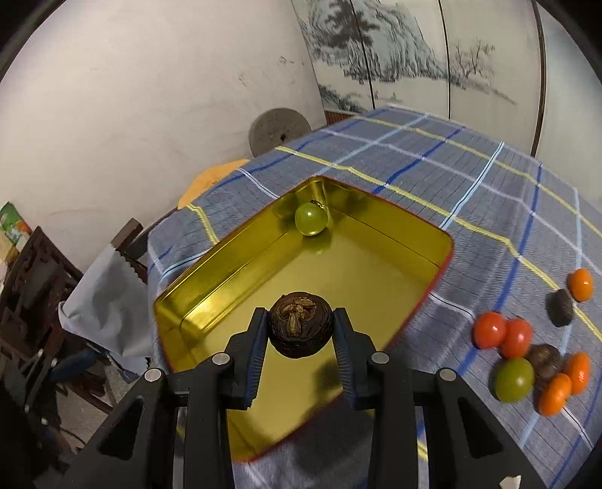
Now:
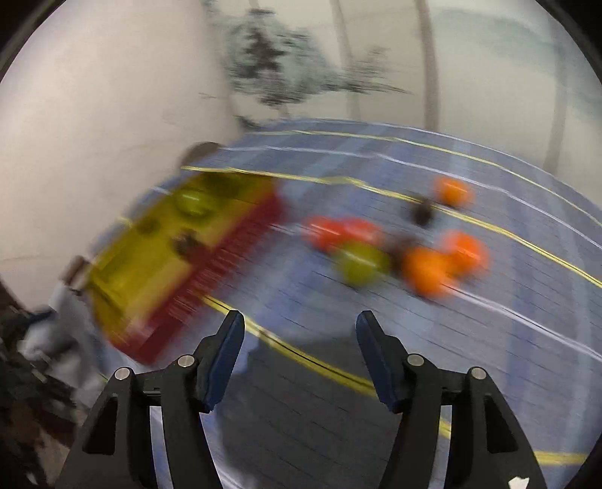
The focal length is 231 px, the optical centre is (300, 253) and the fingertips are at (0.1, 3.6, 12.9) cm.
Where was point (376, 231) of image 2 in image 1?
[526, 331]
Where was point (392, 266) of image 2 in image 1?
[533, 382]
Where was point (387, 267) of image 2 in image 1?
[529, 383]
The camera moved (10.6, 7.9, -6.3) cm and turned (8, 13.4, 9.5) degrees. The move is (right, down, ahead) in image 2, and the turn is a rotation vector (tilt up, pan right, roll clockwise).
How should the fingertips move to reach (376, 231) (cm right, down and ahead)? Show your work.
Same point in image 1: (526, 331)
Lens distortion: too large to triangulate
Estimated depth: about 19.5 cm
Right of the camera: about 6.7 cm
Down from the camera: about -2.0 cm
From the fingertips = (right, down, depth) - fingertips = (6.7, -2.0, 19.5) - (0.1, 3.6, 12.9) = (6.6, -5.6, 6.6) cm
Would the fingertips close on that exact spot? no
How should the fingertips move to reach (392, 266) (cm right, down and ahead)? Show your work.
Same point in image 1: (533, 382)
Lens distortion: too large to triangulate
Estimated depth: about 18.0 cm
Right of the camera: about 7.6 cm
Down from the camera: about 1.0 cm
From the fingertips = (right, down, depth) - fingertips = (7.6, 1.0, 18.0) - (0.1, 3.6, 12.9) = (7.5, -2.6, 5.1) cm
Would the fingertips close on that exact spot? no
